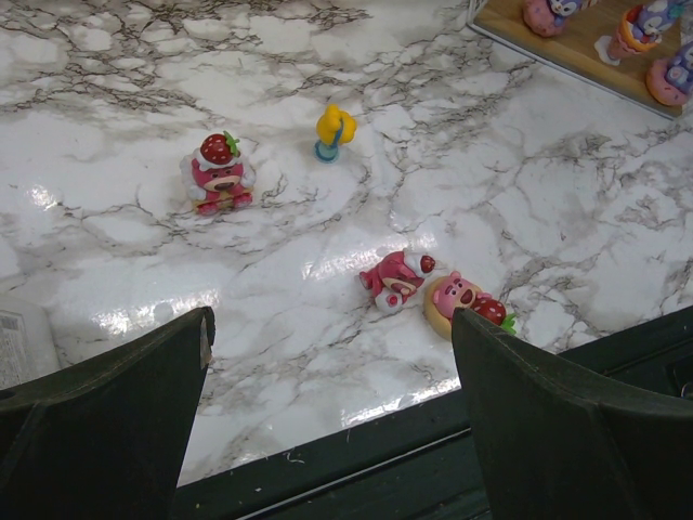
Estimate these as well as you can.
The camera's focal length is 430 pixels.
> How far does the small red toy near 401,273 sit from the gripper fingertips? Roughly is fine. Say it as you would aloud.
eighteen centimetres
